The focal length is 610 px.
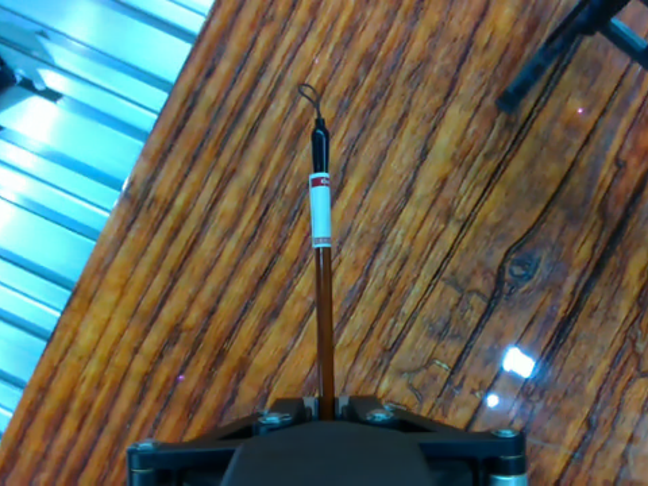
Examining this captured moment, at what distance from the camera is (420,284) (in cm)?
44.3

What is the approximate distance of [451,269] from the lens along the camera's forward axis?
1.453 ft

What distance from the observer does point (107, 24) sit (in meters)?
0.453

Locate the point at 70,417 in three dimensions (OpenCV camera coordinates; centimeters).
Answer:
(-18.2, 12.6, 44.1)

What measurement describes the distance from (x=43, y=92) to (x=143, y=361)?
0.686ft

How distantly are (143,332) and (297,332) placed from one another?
0.111m

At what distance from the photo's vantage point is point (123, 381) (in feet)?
1.449

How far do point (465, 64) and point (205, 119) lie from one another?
194mm

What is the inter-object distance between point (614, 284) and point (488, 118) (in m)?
0.152

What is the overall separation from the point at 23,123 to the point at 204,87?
0.441ft

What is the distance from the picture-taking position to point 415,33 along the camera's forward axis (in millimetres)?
450

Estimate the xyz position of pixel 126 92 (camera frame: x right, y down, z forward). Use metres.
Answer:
(-0.145, -0.110, 0.451)

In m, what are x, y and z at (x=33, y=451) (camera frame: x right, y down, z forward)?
(-0.209, 0.150, 0.440)

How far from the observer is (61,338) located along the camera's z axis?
443mm

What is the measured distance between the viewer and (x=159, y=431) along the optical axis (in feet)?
1.444

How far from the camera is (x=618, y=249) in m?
0.442

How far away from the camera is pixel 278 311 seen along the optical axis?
17.42 inches

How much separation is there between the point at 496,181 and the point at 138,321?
0.279 metres
